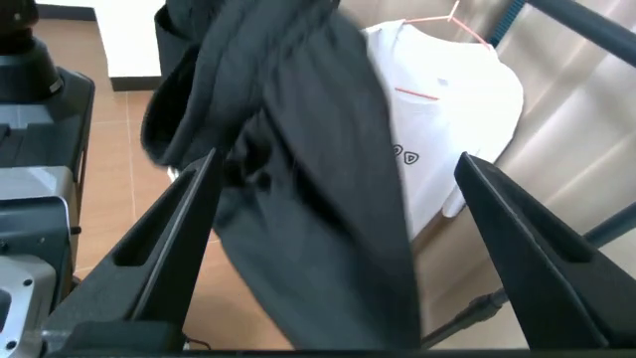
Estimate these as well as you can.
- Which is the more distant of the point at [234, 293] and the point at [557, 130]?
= point at [234, 293]
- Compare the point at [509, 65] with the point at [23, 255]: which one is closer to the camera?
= point at [23, 255]
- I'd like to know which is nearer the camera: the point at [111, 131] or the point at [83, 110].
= point at [83, 110]
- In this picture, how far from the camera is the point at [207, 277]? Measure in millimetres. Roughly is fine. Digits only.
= 1268
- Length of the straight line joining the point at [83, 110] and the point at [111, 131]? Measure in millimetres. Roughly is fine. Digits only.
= 1313
